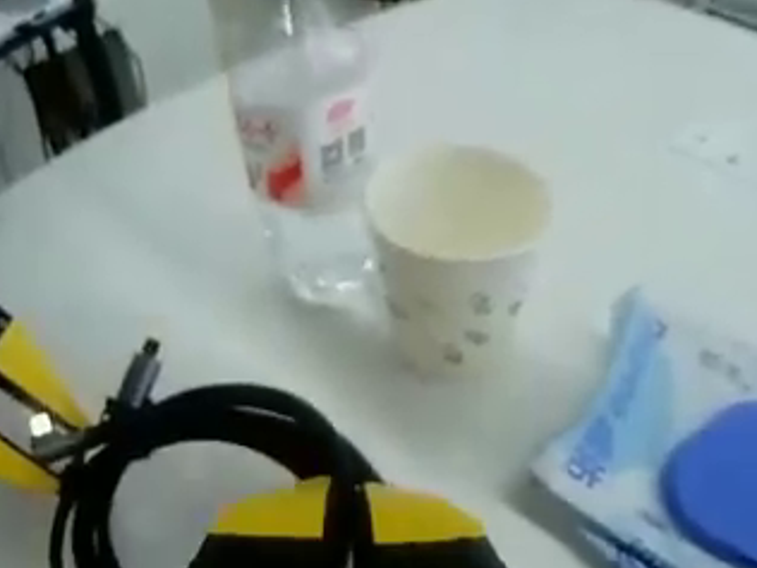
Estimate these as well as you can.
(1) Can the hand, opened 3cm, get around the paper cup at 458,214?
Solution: No.
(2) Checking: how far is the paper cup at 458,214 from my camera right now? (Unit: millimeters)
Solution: 181
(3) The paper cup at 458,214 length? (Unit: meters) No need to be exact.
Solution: 0.10
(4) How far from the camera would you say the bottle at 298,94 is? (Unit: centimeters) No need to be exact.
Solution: 19
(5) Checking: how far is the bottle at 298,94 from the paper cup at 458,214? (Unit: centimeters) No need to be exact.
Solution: 8
